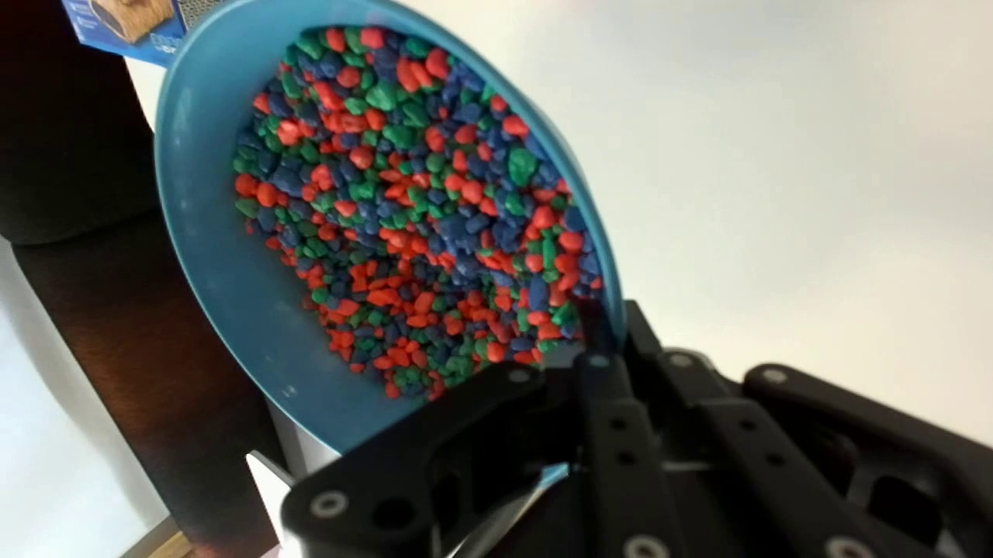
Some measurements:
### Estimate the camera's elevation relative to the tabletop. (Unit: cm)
26.1

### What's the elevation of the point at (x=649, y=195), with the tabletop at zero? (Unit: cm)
0.0

